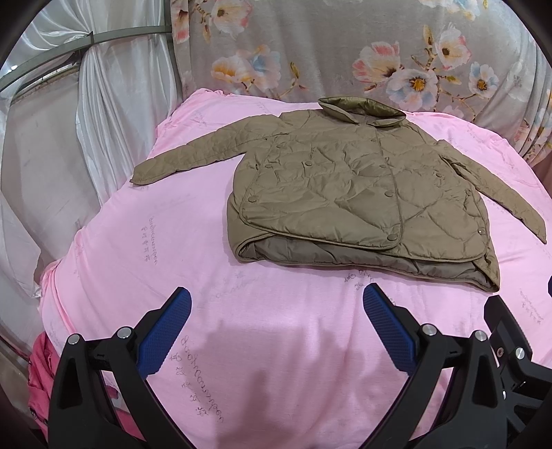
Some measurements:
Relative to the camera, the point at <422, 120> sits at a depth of 59.9 cm.
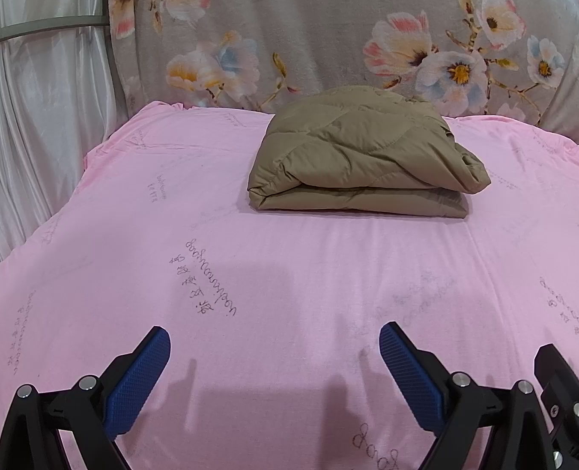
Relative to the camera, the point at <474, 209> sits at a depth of 26.2 cm.
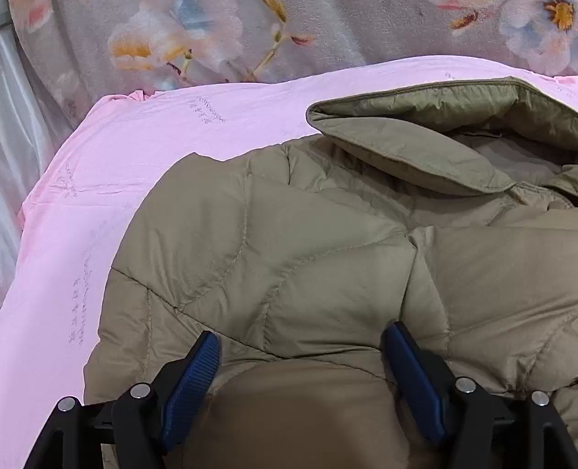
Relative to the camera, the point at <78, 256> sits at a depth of 23.7 cm.
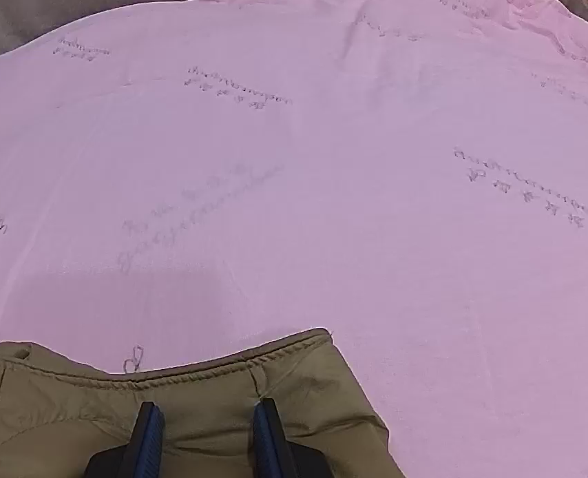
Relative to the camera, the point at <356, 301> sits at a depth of 16.8 cm.
